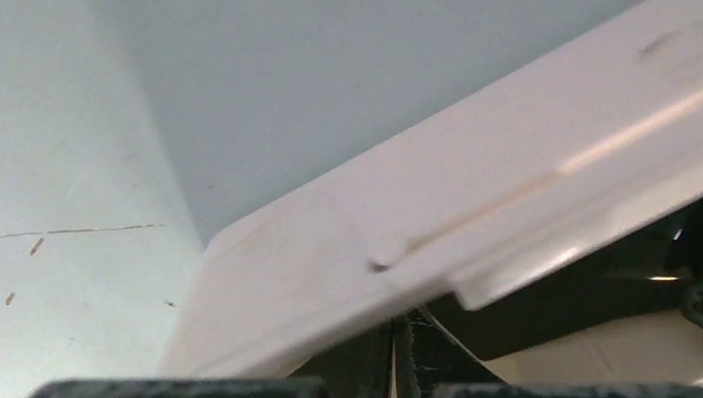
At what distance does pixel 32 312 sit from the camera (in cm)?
14.3

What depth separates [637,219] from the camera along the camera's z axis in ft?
0.240

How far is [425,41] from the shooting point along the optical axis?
117 millimetres

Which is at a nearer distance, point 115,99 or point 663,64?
point 663,64

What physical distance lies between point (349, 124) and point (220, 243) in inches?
1.71

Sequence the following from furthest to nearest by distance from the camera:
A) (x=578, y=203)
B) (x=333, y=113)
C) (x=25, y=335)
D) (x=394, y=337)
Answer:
(x=25, y=335), (x=333, y=113), (x=394, y=337), (x=578, y=203)

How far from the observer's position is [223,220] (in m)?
0.135

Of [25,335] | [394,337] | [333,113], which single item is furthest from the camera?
[25,335]

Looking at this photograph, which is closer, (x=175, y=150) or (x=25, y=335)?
(x=175, y=150)

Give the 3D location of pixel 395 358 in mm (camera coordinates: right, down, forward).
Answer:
(8, 29, 91)

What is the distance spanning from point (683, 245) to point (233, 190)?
0.411 feet

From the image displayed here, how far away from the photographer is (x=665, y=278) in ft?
0.461

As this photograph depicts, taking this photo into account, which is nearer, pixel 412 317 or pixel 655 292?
pixel 412 317

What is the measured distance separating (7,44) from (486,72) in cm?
10.2

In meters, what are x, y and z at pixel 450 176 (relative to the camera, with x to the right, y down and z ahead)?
(0.020, -0.004, 0.101)

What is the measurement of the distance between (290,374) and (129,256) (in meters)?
0.071

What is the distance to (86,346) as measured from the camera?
151mm

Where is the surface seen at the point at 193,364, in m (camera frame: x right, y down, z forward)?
(-0.028, 0.030, 0.092)

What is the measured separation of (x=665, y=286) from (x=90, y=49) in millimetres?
161

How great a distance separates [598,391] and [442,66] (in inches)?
3.89

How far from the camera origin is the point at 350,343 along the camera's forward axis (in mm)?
94

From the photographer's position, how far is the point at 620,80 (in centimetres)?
9.7

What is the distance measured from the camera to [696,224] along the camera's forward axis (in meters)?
0.131
